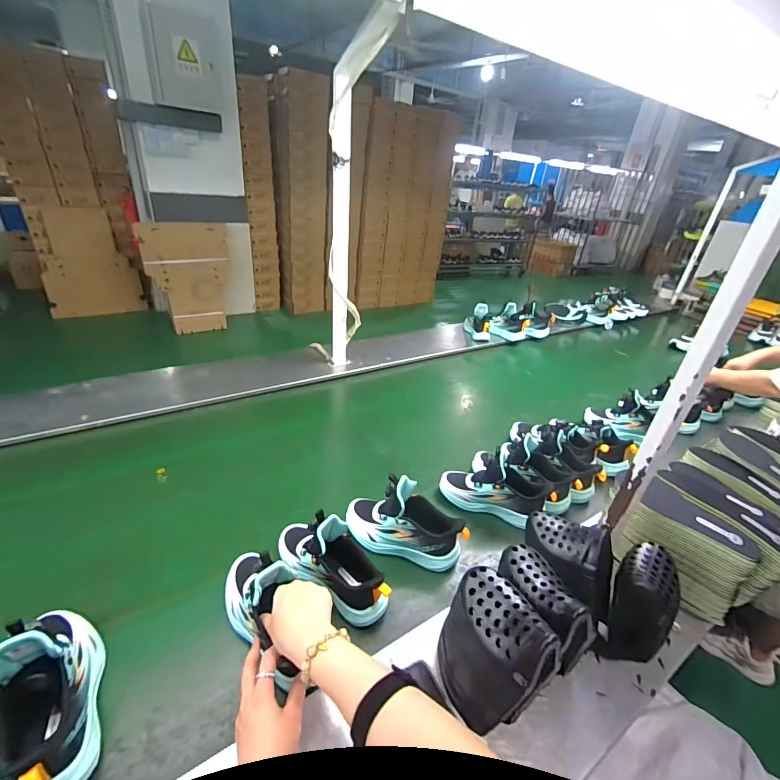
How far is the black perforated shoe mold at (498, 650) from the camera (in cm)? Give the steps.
Edges: (463, 575), (554, 675)
True size across the line of sight ≈ 16.4 cm
Size in pixels = sqrt((554 - 463)^2 + (675 - 575)^2) = 135 px
Focal length ≈ 390 px
Depth = focal length * true size / size in pixels = 390 * 16.4 / 135 = 47.4 cm
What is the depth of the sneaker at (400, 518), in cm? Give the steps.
Edges: (355, 499), (447, 572)
True size across the line of sight ≈ 21.0 cm
Size in pixels = sqrt((447 - 355)^2 + (572 - 499)^2) = 117 px
Depth = focal length * true size / size in pixels = 390 * 21.0 / 117 = 70.0 cm
